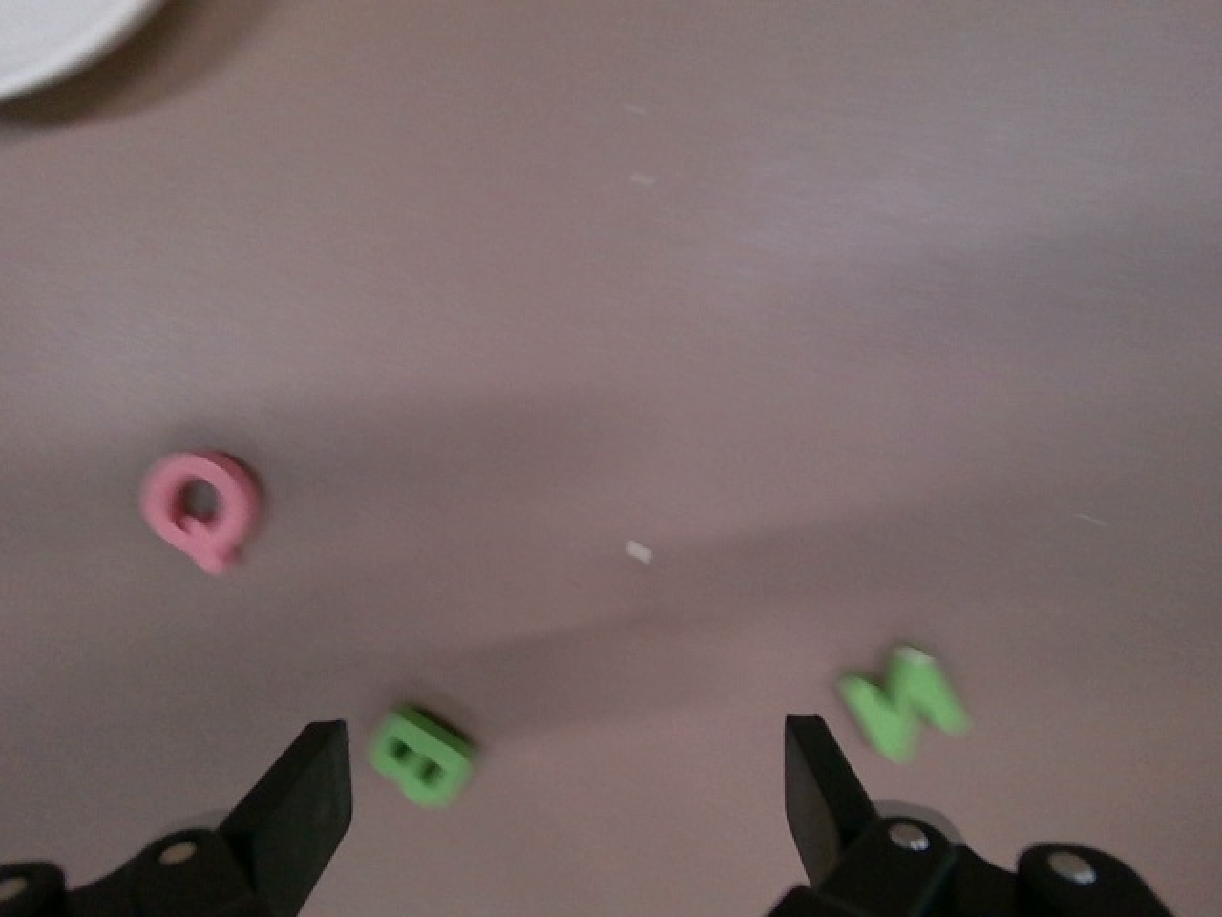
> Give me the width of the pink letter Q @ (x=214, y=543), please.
0.036 m
